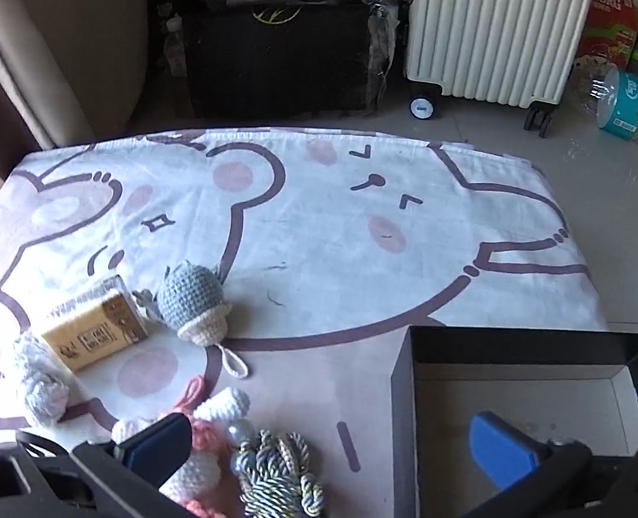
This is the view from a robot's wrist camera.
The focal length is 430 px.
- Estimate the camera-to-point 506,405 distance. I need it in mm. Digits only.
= 280
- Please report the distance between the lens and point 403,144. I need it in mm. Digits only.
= 475
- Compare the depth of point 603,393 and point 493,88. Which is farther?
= point 493,88
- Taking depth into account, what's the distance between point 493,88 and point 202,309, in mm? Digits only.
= 783
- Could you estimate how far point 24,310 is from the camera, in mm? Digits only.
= 343
